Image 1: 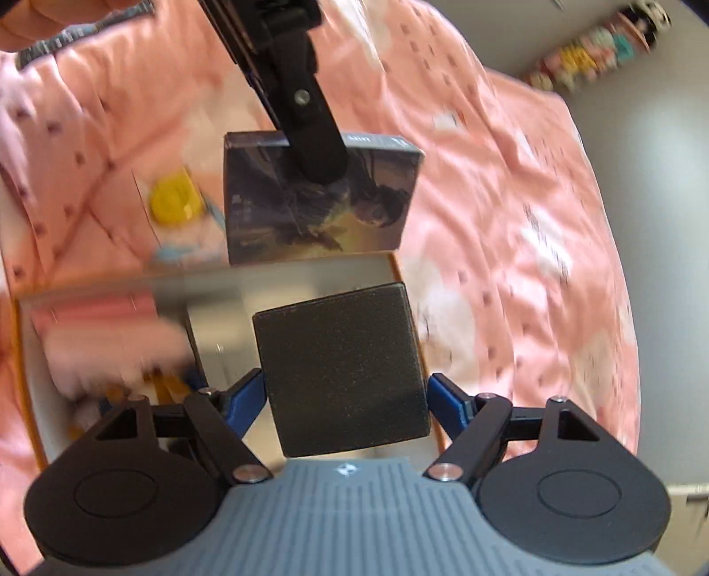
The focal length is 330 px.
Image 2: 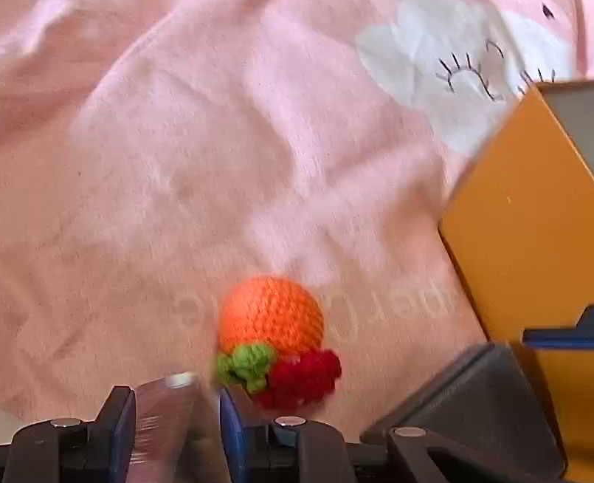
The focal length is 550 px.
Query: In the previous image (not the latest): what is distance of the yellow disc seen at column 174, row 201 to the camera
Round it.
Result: 12 in
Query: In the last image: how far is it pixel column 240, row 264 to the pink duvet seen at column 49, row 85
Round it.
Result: 6 in
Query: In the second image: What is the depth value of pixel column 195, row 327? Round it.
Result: 9 in
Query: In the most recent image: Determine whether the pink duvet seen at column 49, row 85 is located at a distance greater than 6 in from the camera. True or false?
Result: true
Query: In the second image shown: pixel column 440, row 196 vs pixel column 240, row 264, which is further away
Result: pixel column 440, row 196
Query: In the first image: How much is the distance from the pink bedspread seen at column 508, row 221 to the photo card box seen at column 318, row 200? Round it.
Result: 22 in
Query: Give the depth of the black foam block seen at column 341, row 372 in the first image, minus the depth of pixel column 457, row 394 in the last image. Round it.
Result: -4 in
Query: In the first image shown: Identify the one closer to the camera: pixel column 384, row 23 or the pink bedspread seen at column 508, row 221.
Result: pixel column 384, row 23
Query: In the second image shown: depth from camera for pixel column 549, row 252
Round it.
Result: 9 in
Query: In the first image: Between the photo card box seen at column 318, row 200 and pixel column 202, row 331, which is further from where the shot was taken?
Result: pixel column 202, row 331
